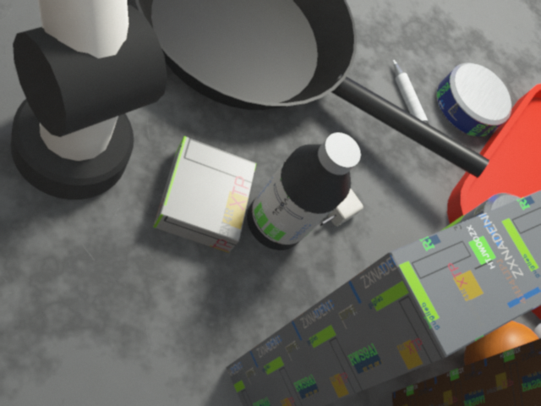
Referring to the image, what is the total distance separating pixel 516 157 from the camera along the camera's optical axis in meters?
0.78

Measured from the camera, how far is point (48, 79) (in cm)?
43.6

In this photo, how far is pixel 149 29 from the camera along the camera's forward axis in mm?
465

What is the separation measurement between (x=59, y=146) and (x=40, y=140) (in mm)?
22

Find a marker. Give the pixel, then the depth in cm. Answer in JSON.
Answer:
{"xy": [408, 93], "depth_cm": 74.9}

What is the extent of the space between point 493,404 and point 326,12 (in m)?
0.46

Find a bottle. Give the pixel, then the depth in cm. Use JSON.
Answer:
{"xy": [303, 192], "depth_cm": 52.6}

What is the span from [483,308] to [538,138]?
0.54 metres

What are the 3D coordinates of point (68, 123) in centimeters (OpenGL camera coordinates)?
(-13.6, 5.3, -44.5)

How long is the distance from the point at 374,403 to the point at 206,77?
1.141 ft

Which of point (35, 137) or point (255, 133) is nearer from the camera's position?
point (35, 137)

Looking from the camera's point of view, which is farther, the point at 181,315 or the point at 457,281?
the point at 181,315

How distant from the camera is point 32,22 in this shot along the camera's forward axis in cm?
61.6

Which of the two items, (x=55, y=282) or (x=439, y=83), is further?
(x=439, y=83)

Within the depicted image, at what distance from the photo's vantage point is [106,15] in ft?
1.40

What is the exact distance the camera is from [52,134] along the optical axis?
47.1cm

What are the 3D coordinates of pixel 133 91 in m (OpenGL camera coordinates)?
(-0.096, 0.078, -0.465)

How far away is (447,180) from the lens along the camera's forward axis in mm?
730

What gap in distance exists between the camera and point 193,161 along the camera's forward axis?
1.915 ft
